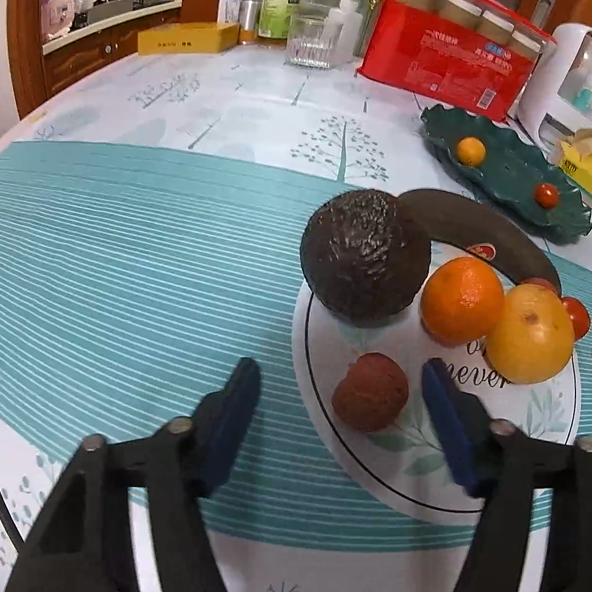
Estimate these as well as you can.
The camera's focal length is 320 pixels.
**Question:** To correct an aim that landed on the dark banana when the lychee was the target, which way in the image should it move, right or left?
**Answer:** left

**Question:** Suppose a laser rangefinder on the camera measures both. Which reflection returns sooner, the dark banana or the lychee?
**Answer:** the lychee

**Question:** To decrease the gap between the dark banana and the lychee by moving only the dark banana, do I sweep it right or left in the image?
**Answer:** left

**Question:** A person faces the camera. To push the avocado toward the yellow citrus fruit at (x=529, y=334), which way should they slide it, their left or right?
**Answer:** left

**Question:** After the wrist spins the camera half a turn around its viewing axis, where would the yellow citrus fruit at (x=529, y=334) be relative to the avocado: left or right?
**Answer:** left

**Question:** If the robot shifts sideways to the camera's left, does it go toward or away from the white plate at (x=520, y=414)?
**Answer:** away from

